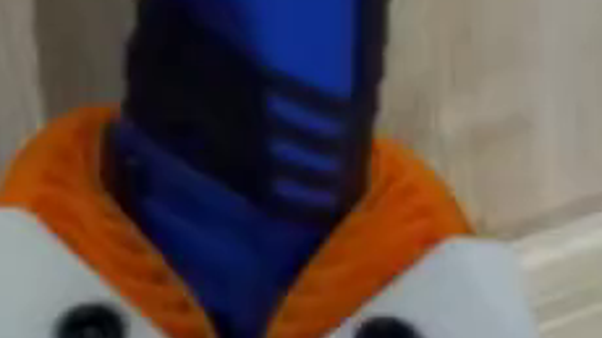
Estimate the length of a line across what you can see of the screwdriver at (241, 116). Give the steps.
Physical size ≈ 4.5 cm
Opposite edges: (121, 116), (372, 116)
Size in the image = 372 − 121 = 251 px
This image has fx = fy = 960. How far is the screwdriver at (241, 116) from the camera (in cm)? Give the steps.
Distance = focal length × physical size / size in the image = 960 × 4.5 / 251 = 17.2 cm
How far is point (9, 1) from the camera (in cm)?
33.5
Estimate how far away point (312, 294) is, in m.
0.152
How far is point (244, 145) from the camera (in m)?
0.167
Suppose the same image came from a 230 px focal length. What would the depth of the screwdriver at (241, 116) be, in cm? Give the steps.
Distance = focal length × physical size / size in the image = 230 × 4.5 / 251 = 4.1 cm
